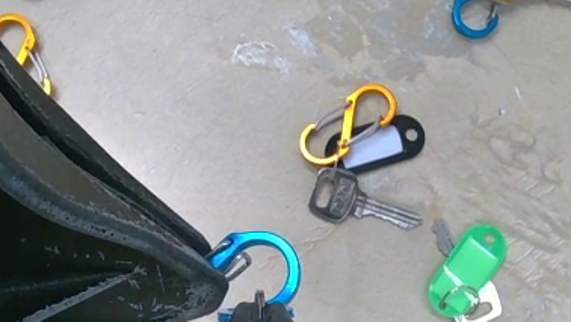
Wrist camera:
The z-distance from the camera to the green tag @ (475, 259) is 27.5 centimeters.
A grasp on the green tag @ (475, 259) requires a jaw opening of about 2.1 centimeters.
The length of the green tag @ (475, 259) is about 4.9 centimeters.
